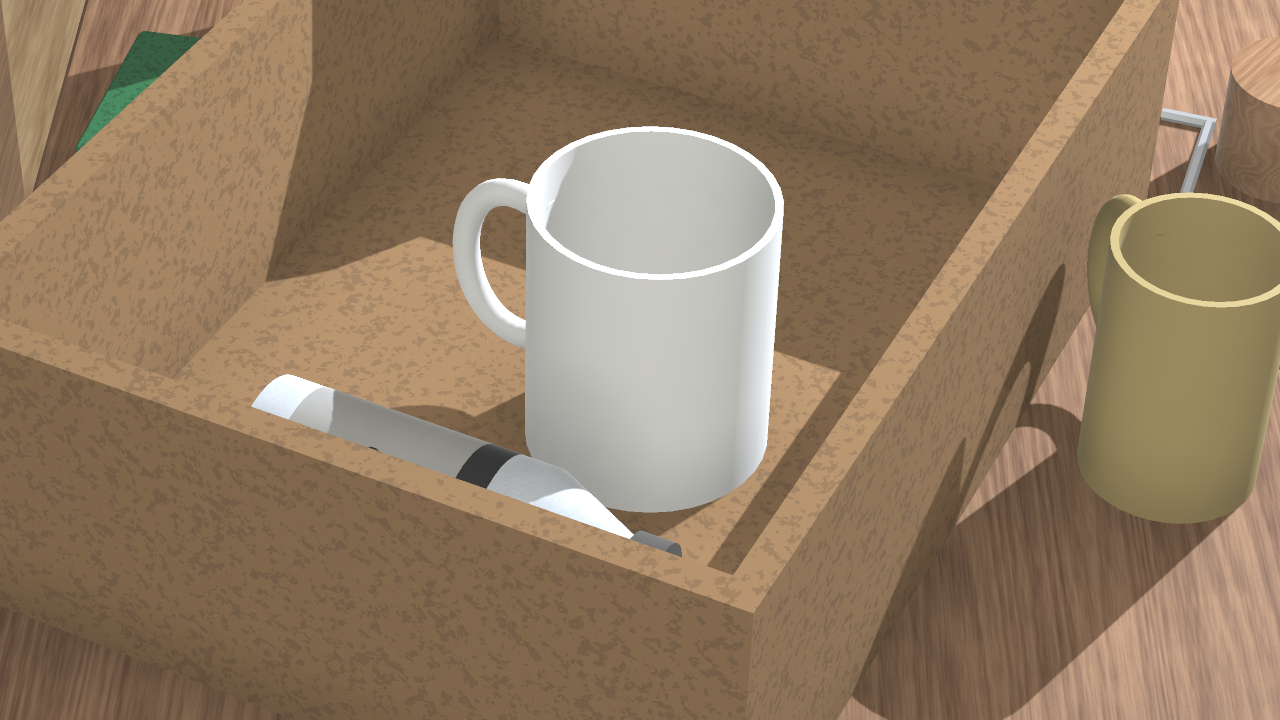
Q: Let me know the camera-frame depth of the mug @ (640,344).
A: 106.7 centimeters
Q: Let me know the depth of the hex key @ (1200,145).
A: 129.9 centimeters
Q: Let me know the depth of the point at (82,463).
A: 100.9 centimeters
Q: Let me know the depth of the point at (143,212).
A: 110.7 centimeters
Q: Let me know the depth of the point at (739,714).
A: 93.7 centimeters
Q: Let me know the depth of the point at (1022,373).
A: 114.6 centimeters
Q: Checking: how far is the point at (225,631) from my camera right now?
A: 102.6 centimeters
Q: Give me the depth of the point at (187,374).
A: 116.8 centimeters
